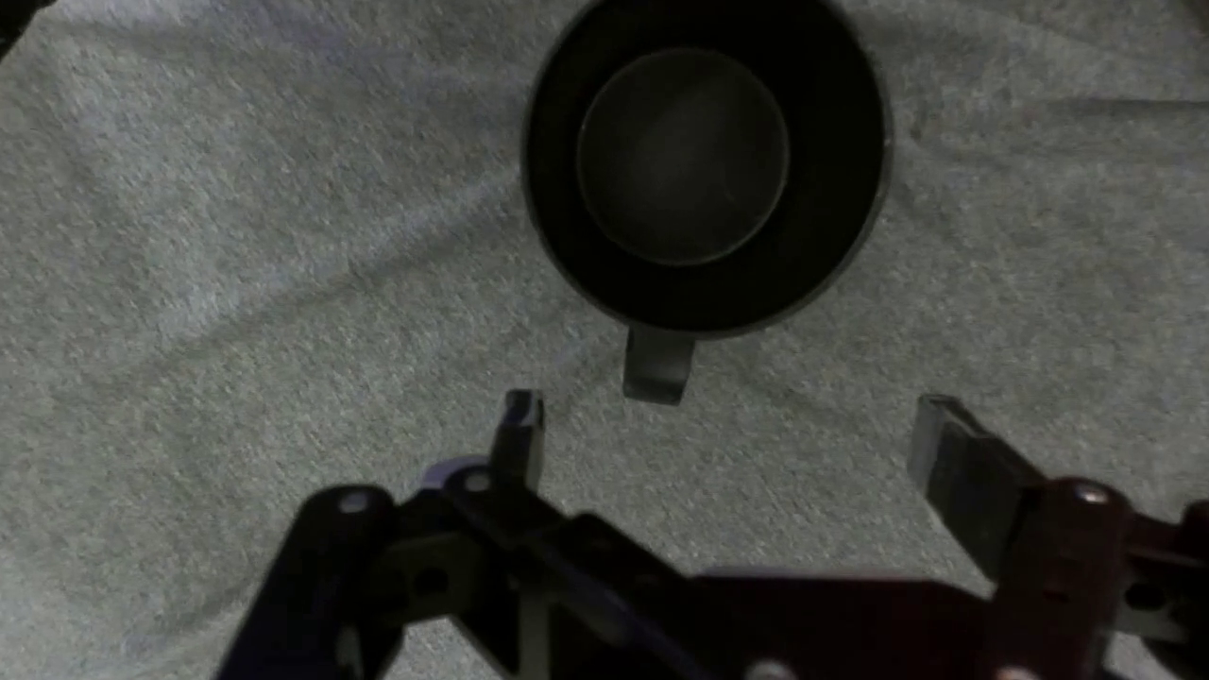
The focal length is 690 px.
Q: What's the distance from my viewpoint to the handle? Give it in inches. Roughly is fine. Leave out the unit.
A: 7
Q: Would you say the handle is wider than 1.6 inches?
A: No.
